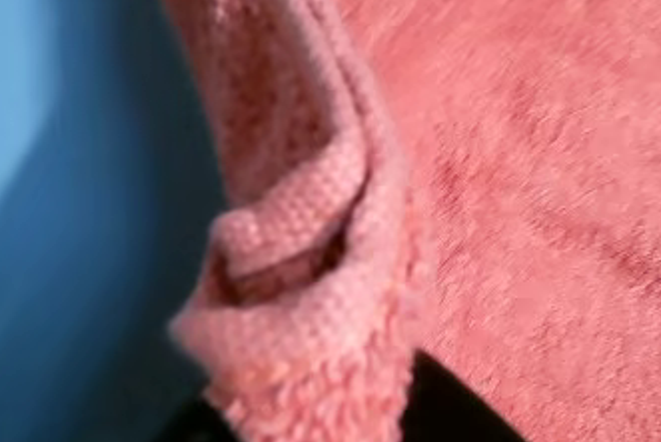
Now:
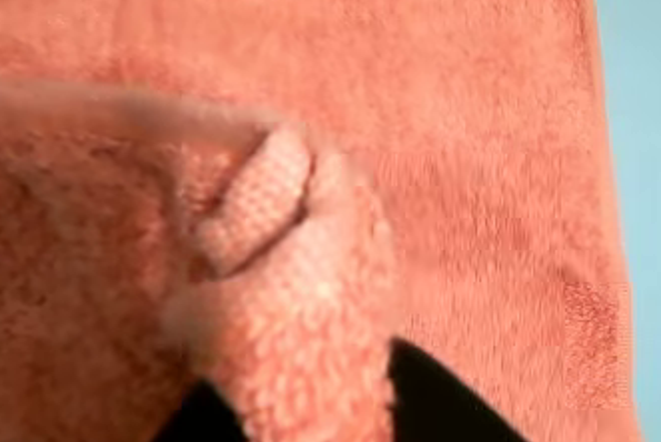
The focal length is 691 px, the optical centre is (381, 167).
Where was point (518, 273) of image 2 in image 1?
out of view
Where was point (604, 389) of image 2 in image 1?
out of view
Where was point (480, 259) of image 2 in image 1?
out of view
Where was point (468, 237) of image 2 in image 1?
out of view
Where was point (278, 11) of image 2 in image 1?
out of view
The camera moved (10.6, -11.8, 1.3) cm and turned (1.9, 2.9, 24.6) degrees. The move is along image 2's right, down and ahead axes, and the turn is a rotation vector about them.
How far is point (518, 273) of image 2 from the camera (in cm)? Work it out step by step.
Same point in image 1: out of view, so can't triangulate
Depth ≈ 23.9 cm
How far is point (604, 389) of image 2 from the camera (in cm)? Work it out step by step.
Same point in image 1: out of view, so can't triangulate
Depth ≈ 24.1 cm
